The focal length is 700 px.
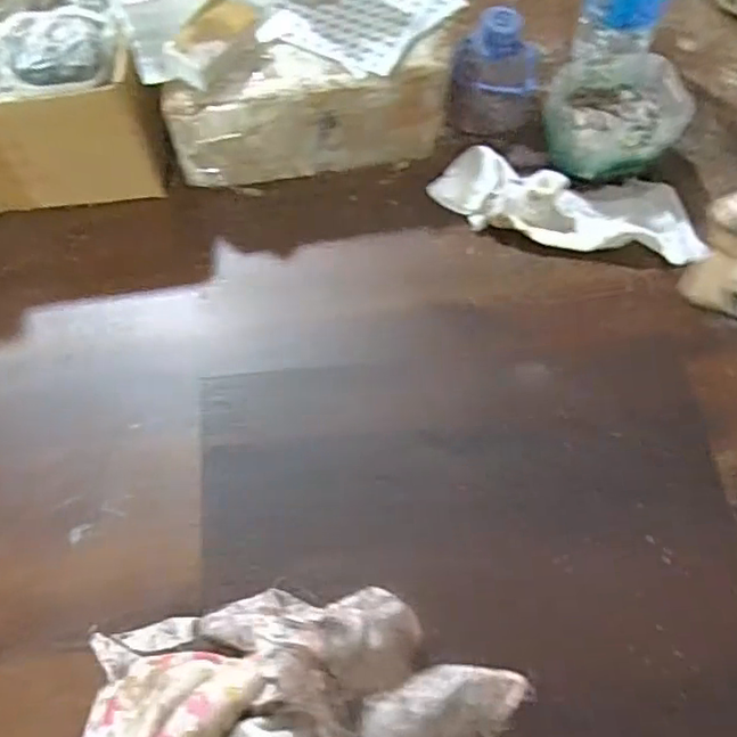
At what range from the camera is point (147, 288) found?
560 millimetres

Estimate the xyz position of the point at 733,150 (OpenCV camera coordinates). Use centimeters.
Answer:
(32.4, -19.3, 61.7)

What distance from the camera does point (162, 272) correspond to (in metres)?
0.568

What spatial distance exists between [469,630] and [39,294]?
1.358 ft

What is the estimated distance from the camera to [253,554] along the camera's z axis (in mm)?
381

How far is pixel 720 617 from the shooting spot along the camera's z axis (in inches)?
13.88

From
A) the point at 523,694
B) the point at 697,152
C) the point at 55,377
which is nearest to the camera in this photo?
the point at 523,694

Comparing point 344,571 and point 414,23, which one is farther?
point 414,23

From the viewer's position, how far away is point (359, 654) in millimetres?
290

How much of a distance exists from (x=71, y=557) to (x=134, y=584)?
0.047 metres

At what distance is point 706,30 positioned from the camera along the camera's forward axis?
683 mm

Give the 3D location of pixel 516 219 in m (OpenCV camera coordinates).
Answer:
(0.120, -0.121, 0.565)

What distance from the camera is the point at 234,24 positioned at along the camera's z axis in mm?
509

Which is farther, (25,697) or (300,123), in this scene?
(300,123)

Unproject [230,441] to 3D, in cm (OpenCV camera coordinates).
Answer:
(-7.8, 4.1, 39.7)

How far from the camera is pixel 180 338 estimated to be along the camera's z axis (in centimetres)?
53.7

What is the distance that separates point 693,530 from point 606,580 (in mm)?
52

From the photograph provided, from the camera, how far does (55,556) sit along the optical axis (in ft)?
1.544

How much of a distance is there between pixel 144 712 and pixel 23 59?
426 mm

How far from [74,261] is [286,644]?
41.4 centimetres

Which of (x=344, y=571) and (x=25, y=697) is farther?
(x=25, y=697)

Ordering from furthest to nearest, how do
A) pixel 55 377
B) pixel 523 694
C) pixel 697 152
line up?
pixel 697 152 → pixel 55 377 → pixel 523 694

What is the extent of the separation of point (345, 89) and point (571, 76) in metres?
0.196
